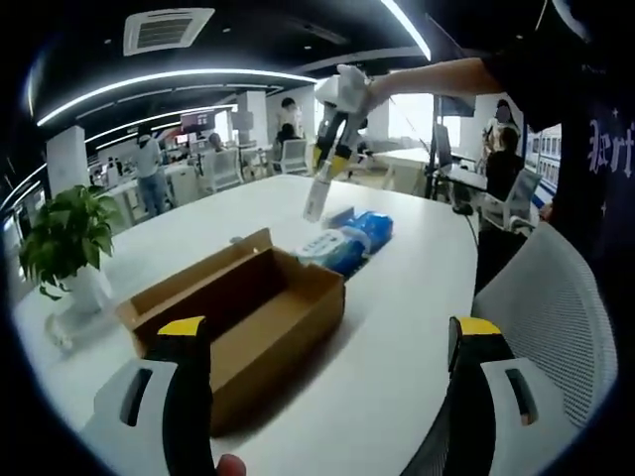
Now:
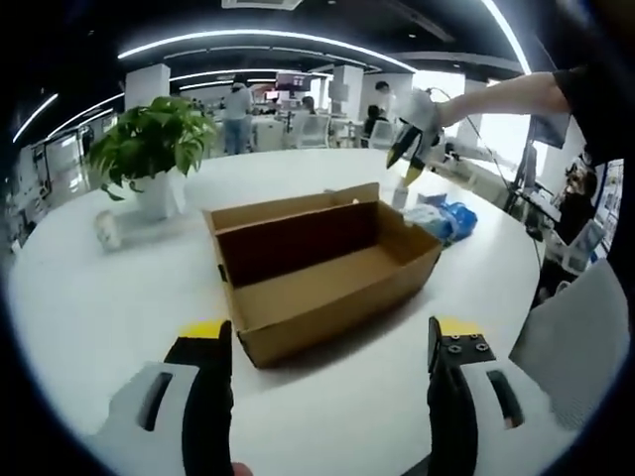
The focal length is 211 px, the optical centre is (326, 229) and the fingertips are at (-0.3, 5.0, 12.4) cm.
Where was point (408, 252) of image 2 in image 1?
[315, 290]
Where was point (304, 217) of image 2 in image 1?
[208, 286]
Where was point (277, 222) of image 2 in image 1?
[186, 298]
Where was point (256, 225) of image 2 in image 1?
[167, 309]
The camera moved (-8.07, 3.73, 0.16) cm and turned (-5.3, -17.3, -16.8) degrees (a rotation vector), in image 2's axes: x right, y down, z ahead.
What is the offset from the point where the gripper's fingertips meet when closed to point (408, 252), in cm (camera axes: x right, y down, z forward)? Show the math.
Same point in image 1: (315, 290)
Lens distortion: too large to triangulate
Estimated depth ~ 34.5 cm
Right of the camera ~ 14.2 cm
Down from the camera ~ 4.0 cm
Offset = (right, down, depth) - fingertips = (14.2, 4.0, 34.5) - (-0.3, 5.0, 12.4) = (14.5, -1.0, 22.1) cm
Between the fingers? no
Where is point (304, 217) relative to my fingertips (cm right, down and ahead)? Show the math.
Same point in image 1: (208, 286)
Lens distortion: too large to triangulate
Estimated depth ~ 31.1 cm
Right of the camera = (x - centre x) * depth / focal length = (304 - 326) * 31.1 / 211 = -3.2 cm
Down from the camera = (y - centre y) * depth / focal length = (217 - 229) * 31.1 / 211 = -1.8 cm
Offset = (right, down, depth) - fingertips = (-3.2, -1.8, 31.1) - (-0.3, 5.0, 12.4) = (-2.9, -6.8, 18.7) cm
Between the fingers? no
